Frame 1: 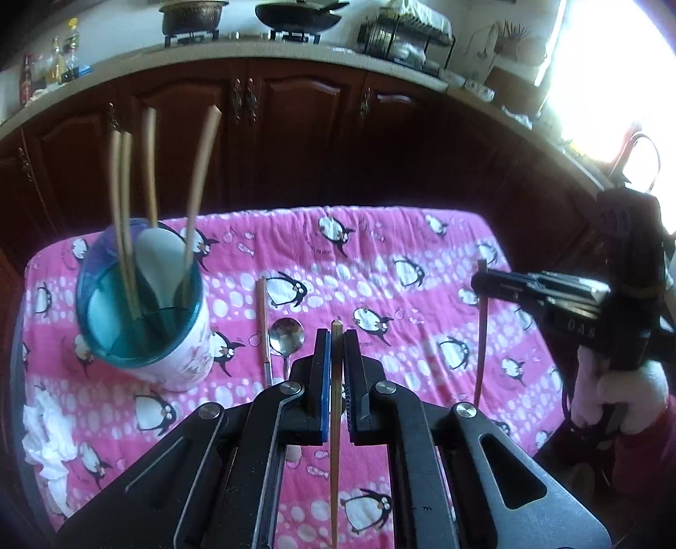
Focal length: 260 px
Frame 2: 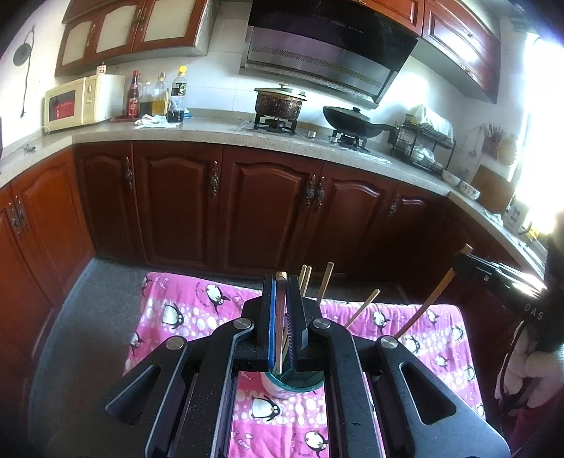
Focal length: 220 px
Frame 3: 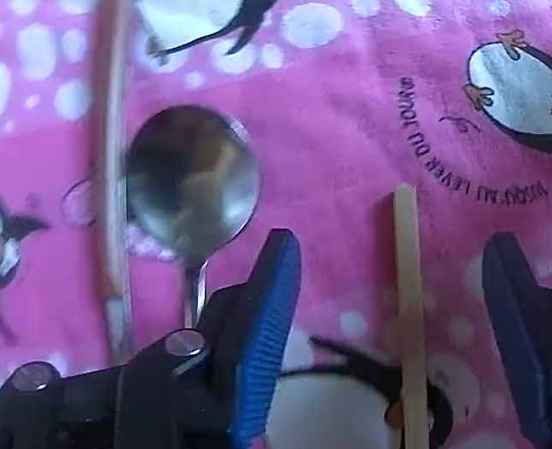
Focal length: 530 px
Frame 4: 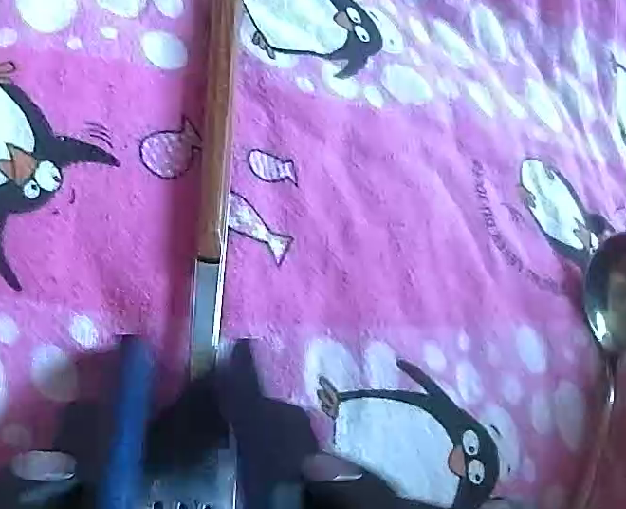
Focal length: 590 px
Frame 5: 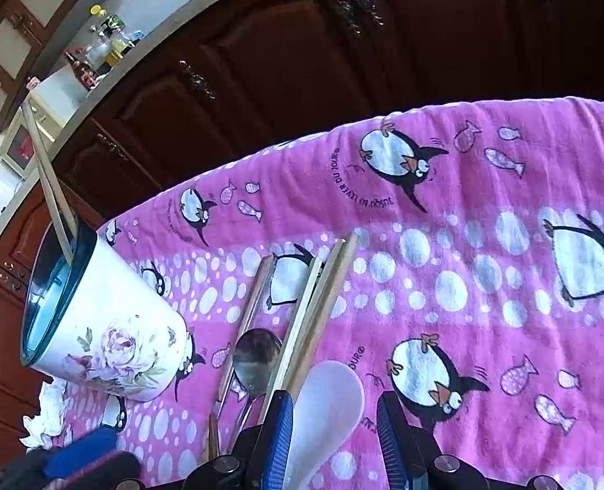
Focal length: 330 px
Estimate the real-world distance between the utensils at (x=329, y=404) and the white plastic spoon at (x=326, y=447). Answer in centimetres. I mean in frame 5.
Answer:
2.3 cm
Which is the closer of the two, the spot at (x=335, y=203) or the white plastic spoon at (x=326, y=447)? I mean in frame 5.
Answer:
the white plastic spoon at (x=326, y=447)
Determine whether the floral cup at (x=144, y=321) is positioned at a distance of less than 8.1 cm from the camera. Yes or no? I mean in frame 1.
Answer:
no
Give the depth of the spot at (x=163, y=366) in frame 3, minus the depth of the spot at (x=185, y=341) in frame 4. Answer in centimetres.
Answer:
-4.3 cm
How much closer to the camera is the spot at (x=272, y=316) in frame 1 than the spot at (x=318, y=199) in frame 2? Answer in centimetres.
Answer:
62.3 cm
